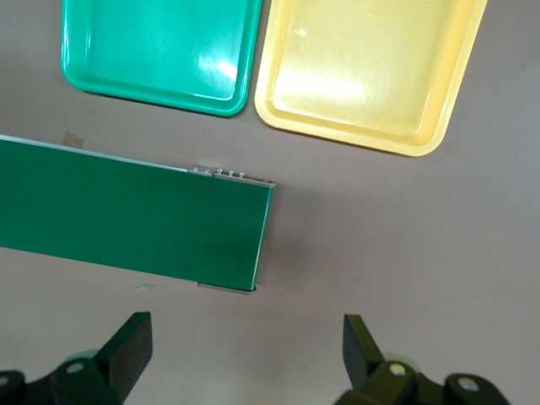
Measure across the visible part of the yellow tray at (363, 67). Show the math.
Real size ≈ 26.6 cm
Edge pixels: (263, 46), (462, 80)
Size in pixels = sqrt((462 - 263)^2 + (80 - 46)^2) = 202 px
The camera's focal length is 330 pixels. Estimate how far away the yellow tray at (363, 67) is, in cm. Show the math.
Depth = focal length * real size / size in pixels = 330 * 26.6 / 202 = 43.5 cm
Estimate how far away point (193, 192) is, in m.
0.425
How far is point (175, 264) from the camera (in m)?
0.447
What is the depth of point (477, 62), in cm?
44.8
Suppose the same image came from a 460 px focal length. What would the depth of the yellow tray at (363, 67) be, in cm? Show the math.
Depth = focal length * real size / size in pixels = 460 * 26.6 / 202 = 60.6 cm
